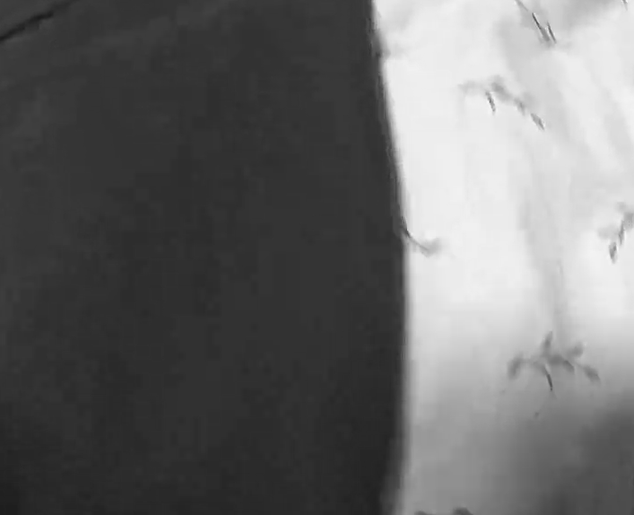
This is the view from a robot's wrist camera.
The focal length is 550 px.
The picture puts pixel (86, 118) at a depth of 191 mm.
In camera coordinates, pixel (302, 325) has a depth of 139 mm.
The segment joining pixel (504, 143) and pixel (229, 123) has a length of 84 mm.
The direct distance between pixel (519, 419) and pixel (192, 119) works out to 133 mm.
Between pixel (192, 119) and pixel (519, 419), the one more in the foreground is pixel (519, 419).
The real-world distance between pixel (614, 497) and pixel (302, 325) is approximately 92 mm.
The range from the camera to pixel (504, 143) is 153 mm.
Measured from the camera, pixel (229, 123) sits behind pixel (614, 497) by 59 mm.
